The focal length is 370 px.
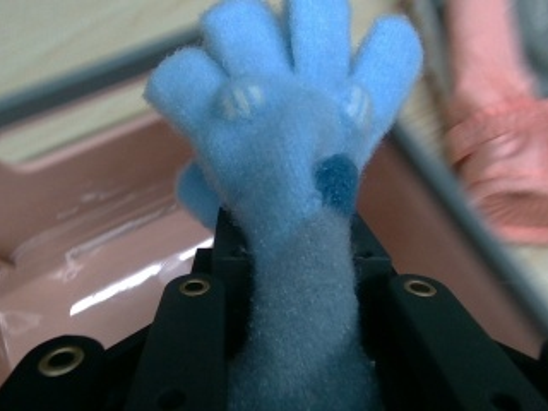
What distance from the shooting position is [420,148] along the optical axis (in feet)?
0.440

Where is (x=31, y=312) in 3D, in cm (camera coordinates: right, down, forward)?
(-12.7, 5.6, 18.6)

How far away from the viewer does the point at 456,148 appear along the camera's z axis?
0.714ft

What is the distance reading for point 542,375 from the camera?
0.208ft

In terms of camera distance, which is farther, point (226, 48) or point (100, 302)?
point (100, 302)

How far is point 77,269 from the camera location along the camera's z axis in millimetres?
196

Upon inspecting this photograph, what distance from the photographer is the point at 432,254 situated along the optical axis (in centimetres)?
14.0

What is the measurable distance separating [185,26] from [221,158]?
0.729 ft

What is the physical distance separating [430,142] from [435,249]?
0.418 ft

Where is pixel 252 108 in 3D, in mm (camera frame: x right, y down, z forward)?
(-5, -24, 91)

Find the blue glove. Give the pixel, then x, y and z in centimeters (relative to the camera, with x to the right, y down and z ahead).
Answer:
(291,144), at (0.4, -1.4, 8.6)

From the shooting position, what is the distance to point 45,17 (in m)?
0.261

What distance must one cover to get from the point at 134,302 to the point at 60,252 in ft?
0.167

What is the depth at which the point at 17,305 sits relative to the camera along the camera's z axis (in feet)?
0.612

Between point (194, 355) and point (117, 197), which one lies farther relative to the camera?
point (117, 197)

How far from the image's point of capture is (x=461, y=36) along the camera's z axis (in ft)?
0.737

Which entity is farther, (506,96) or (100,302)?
(506,96)

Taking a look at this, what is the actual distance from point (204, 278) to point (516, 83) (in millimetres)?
225
